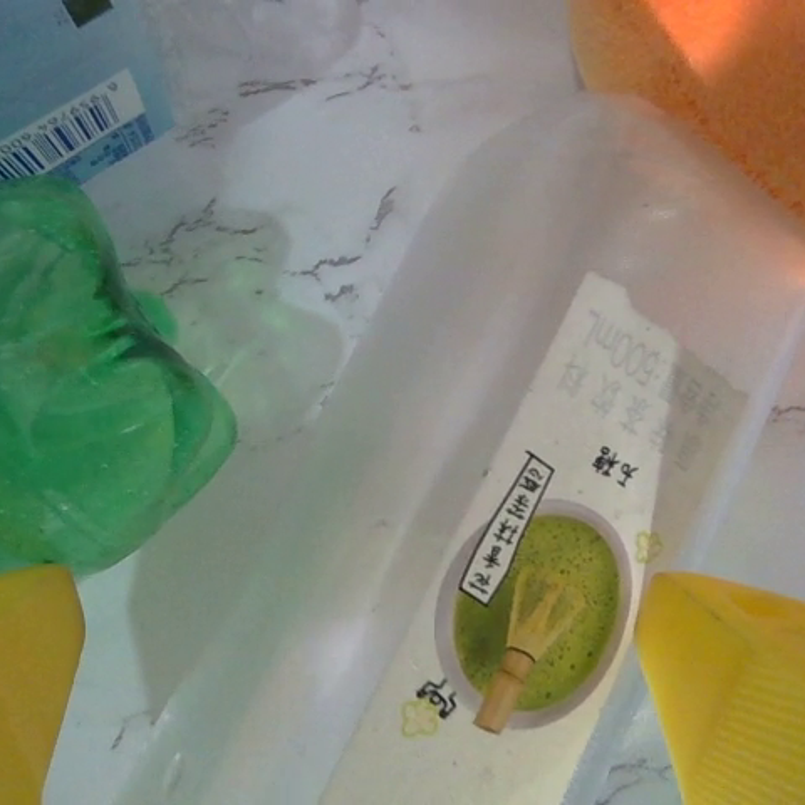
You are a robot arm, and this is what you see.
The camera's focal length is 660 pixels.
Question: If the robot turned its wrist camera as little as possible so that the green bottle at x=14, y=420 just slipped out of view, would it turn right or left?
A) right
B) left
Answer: A

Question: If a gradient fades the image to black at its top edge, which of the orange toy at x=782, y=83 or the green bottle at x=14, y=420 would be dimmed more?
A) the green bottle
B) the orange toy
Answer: B

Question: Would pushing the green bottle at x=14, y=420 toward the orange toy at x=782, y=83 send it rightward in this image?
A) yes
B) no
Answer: A

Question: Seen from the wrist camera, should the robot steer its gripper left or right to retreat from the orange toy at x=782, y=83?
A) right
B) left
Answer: B

